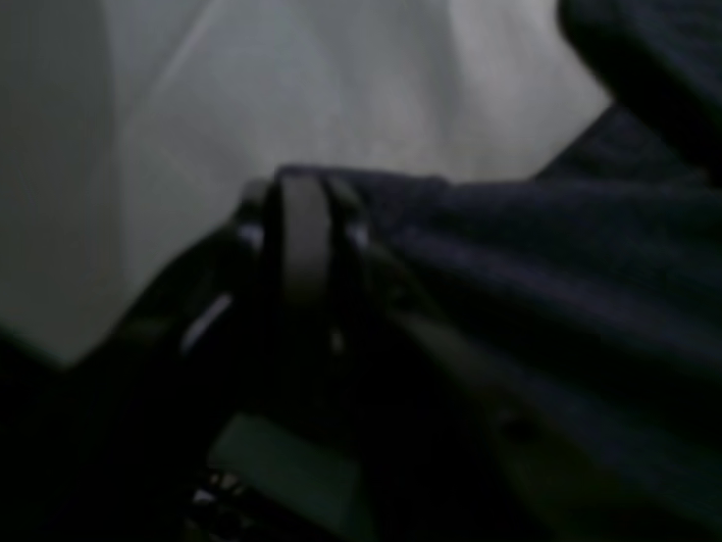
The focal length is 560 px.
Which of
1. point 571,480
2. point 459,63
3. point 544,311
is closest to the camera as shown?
point 571,480

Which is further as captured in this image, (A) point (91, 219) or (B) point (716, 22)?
(B) point (716, 22)

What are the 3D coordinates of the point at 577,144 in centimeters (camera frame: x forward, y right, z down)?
(28.9, 10.5, -6.3)

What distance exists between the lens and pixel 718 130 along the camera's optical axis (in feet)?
0.985

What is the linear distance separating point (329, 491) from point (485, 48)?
0.229 meters

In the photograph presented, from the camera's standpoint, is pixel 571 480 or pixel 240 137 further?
pixel 240 137

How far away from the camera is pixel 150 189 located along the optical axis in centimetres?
24.9

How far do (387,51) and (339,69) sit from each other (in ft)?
0.090

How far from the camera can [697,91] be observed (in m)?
0.302

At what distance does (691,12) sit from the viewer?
12.46 inches

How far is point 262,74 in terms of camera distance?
0.891 ft

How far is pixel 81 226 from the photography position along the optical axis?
0.239 meters

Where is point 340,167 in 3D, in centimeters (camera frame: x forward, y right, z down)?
(26.5, -1.1, -5.0)

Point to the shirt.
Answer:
(642, 306)

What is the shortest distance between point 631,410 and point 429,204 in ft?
0.377

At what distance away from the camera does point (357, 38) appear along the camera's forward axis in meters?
0.284

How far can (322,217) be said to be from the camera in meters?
0.107

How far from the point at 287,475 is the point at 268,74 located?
0.189 meters
